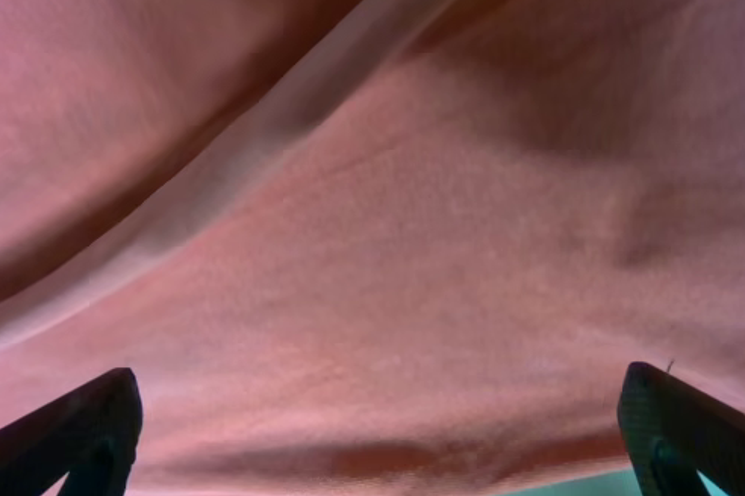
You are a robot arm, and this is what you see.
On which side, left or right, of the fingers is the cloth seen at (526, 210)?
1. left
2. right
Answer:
2
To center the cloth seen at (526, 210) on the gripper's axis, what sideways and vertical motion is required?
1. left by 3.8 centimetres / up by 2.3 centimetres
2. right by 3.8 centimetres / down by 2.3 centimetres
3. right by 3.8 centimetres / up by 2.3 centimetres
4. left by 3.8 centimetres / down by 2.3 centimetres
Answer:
3
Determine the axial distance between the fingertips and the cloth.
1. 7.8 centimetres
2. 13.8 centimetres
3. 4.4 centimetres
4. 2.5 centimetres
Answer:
3
